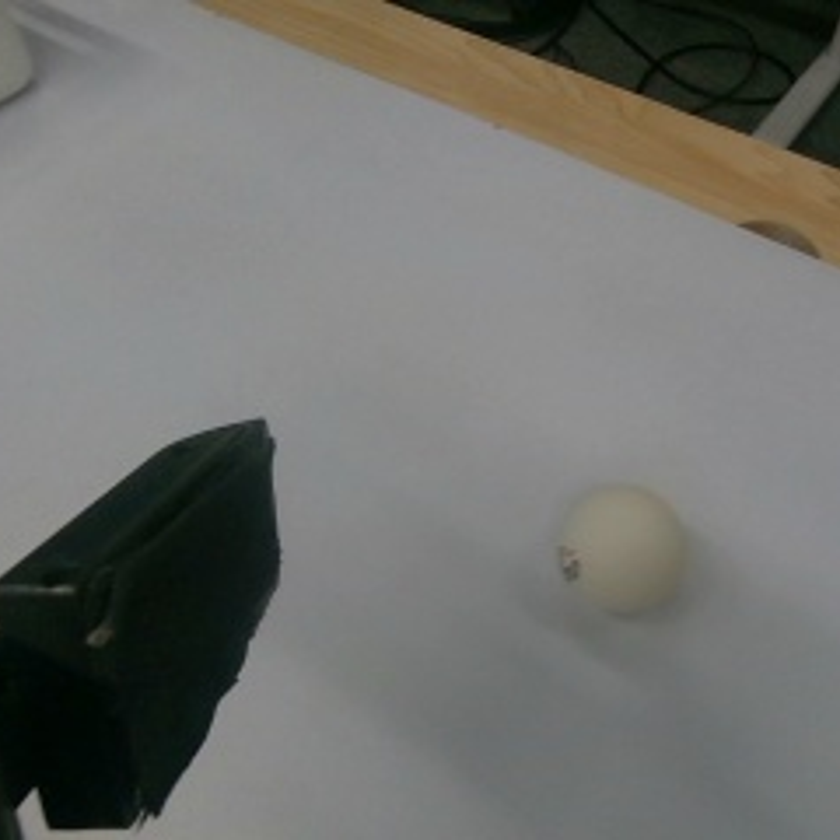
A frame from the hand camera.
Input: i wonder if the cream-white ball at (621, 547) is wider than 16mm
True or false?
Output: true
